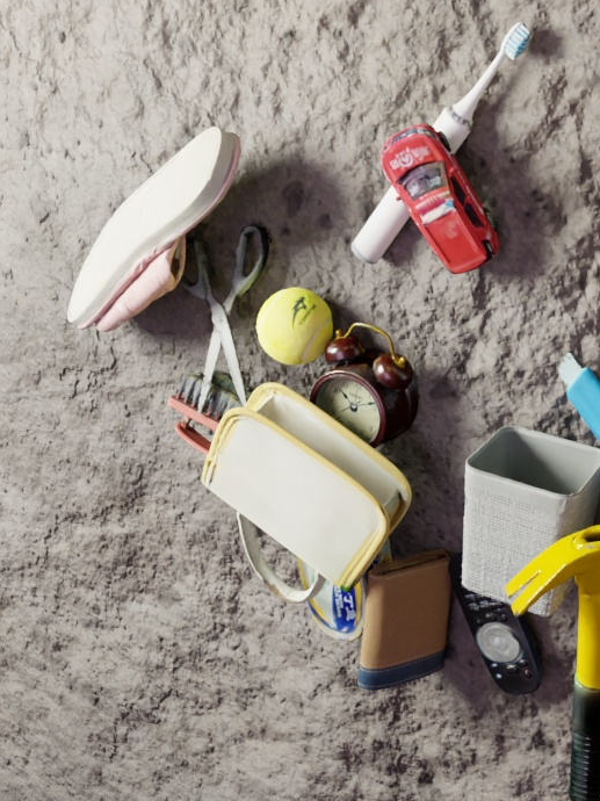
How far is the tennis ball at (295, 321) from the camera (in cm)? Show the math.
Edge pixels: (255, 325), (333, 325)
Physical span ≈ 6.6 cm
Apparent span = 333 − 255 = 78 px
Focal length ≈ 1060 px
Depth = focal length × physical span / apparent span = 1060 × 6.6 / 78 = 89.7 cm
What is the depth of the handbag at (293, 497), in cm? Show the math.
Edge pixels: (222, 416), (384, 542)
Physical span ≈ 17.3 cm
Apparent span = √((384 − 222)² + (542 − 416)²) = 205 px
Depth = focal length × physical span / apparent span = 1060 × 17.3 / 205 = 89.5 cm
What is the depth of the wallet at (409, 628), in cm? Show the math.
Edge pixels: (413, 555), (401, 684)
Physical span ≈ 11.3 cm
Apparent span = √((413 − 401)² + (684 − 555)²) = 130 px
Depth = focal length × physical span / apparent span = 1060 × 11.3 / 130 = 92.1 cm
